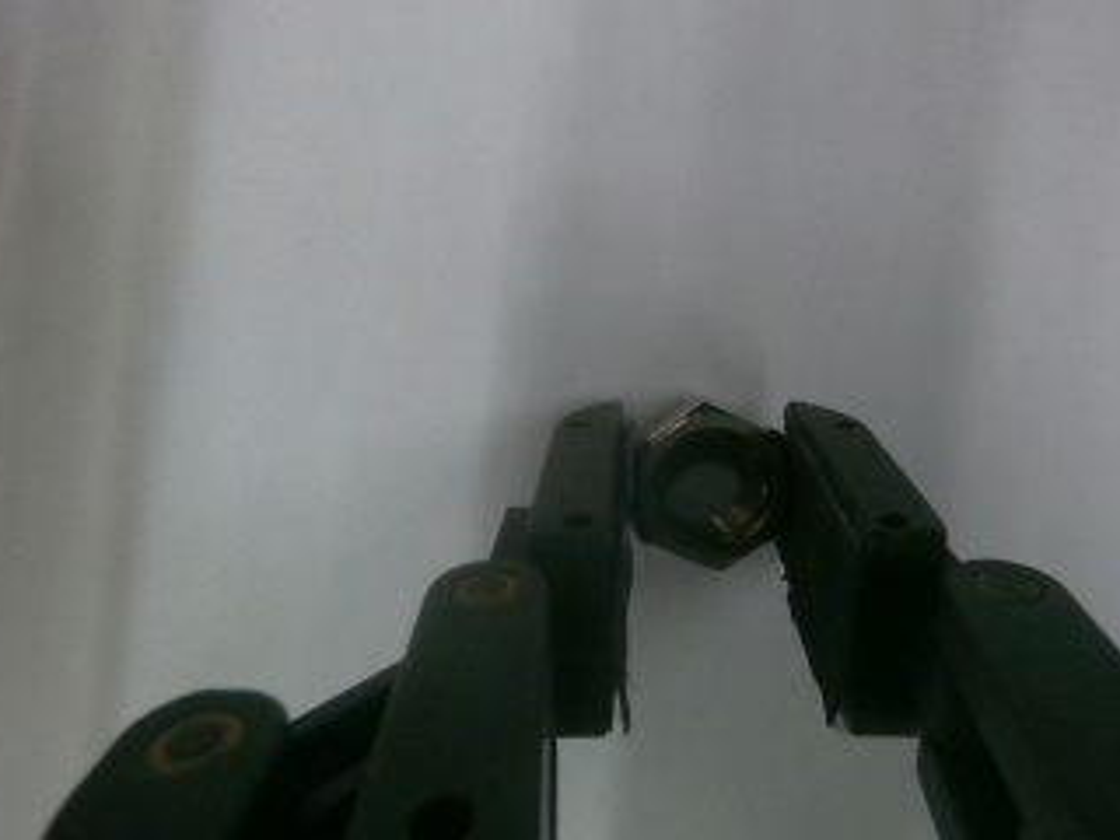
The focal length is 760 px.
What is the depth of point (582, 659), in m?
0.071
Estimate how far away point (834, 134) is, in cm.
11.0
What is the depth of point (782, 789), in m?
0.114
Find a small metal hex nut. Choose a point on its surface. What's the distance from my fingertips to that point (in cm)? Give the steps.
Where the fingertips would meet: at (702, 464), depth ≈ 11.2 cm
Small metal hex nut: at (708, 460), depth ≈ 9.0 cm
Forward = object depth − fingertip depth = 9.0 − 11.2 = -2.2 cm
Right of the fingertips ≈ -0.1 cm
Down from the fingertips ≈ -0.2 cm
Straight-line distance = √(forward² + right² + down²) = √((-2.2)² + (-0.1)² + (-0.2)²) = 2.2 cm
